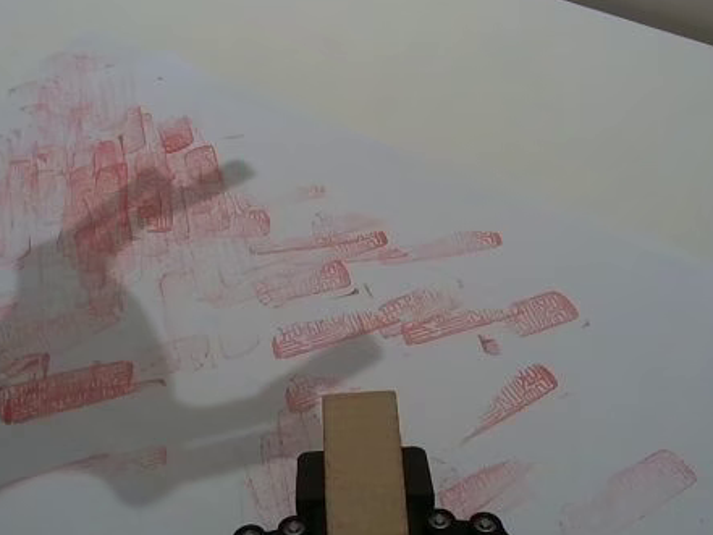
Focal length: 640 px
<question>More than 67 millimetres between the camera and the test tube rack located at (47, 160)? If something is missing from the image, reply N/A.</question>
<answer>N/A</answer>
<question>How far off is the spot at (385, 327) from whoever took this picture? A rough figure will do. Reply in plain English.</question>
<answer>Maybe 202 millimetres.</answer>
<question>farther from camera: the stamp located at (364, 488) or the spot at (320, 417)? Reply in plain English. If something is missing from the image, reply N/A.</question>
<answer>The spot at (320, 417) is the more distant one.</answer>
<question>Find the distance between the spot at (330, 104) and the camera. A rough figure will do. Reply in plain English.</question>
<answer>The camera is 258 millimetres from the spot at (330, 104).</answer>
